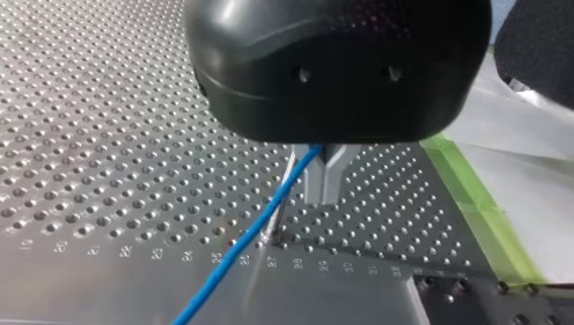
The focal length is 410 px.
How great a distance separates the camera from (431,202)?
40.3 cm

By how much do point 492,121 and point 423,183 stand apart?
26.3 cm

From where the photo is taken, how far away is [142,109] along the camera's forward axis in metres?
0.403

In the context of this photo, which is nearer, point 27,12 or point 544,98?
point 27,12

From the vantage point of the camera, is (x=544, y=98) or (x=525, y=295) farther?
(x=544, y=98)

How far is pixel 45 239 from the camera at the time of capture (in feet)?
0.879

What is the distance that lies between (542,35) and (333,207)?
65.4cm

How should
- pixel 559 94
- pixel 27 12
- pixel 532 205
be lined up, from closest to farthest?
1. pixel 532 205
2. pixel 27 12
3. pixel 559 94

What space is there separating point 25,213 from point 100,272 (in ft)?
0.238

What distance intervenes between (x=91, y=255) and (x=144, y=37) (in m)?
0.344

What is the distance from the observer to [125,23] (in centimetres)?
53.7

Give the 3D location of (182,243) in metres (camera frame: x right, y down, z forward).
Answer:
(-0.078, 0.048, 0.292)

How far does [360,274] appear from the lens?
0.311m

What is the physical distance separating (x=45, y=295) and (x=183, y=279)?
78 millimetres

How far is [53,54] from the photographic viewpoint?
0.436 metres

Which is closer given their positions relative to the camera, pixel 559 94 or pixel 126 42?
pixel 126 42

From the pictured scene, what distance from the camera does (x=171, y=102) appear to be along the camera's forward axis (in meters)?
0.426

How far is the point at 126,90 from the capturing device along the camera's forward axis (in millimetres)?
424

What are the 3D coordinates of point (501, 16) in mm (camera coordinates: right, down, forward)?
(463, -350, 911)

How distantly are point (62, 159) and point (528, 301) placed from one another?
15.36 inches

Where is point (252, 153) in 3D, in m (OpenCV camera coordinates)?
(-0.037, -0.021, 0.392)

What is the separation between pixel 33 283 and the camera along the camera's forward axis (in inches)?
9.57

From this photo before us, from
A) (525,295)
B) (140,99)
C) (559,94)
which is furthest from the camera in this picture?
(559,94)
